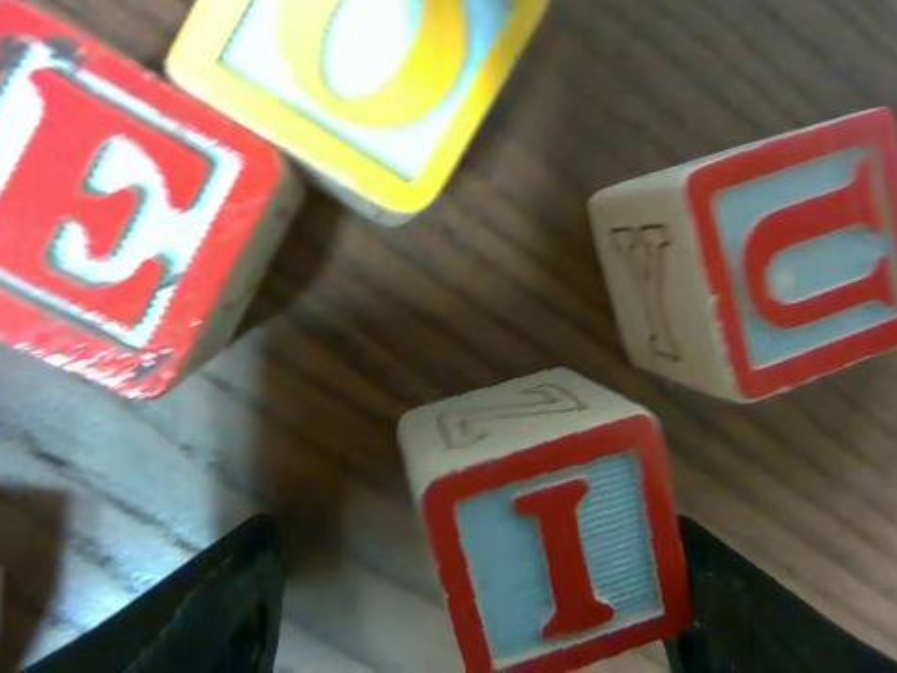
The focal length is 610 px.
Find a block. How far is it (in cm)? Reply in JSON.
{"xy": [86, 208], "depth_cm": 5.9}
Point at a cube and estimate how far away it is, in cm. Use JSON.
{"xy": [535, 451], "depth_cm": 7.1}
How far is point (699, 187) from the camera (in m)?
0.070
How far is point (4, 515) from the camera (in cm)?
9.0
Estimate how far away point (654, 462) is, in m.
0.072
